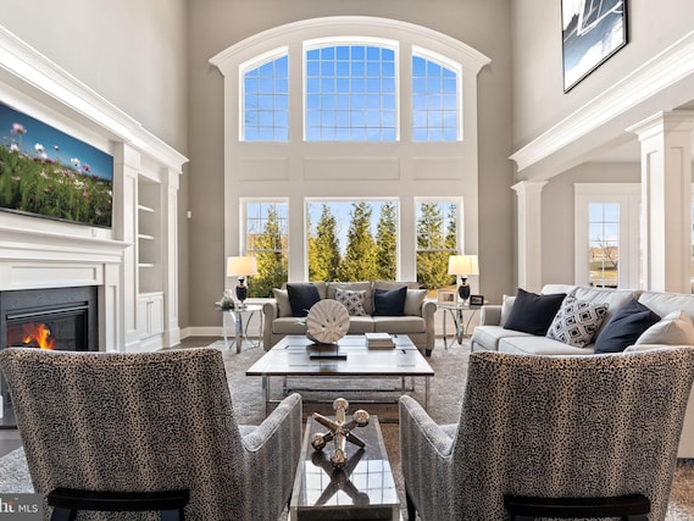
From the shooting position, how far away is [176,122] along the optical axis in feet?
23.1

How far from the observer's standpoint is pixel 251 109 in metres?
7.65

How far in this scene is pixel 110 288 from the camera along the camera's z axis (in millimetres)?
5121

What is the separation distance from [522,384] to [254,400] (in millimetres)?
3065

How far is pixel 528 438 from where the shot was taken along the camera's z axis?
1147mm

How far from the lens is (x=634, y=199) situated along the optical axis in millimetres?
8055

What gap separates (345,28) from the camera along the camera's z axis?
753 centimetres

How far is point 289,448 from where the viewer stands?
1932mm

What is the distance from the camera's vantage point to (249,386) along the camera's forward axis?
4.35 m

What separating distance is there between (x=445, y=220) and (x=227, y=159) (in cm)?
331

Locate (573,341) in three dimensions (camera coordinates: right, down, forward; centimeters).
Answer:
(165, 59, 376)

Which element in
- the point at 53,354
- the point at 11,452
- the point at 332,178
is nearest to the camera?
the point at 53,354

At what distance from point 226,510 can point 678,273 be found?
13.1 ft

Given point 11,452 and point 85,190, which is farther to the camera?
point 85,190

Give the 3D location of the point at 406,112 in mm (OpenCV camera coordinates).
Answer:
(874, -2160, 7571)

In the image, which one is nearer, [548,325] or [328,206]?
[548,325]

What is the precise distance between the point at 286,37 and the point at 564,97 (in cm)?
401

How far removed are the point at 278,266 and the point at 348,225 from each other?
3.91 feet

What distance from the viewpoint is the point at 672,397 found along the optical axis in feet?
3.78

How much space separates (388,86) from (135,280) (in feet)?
14.9

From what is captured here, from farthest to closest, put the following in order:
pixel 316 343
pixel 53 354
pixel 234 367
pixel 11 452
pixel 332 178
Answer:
pixel 332 178, pixel 234 367, pixel 316 343, pixel 11 452, pixel 53 354

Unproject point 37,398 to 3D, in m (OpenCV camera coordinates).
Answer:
(-0.72, 0.32, 1.20)

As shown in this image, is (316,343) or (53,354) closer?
(53,354)
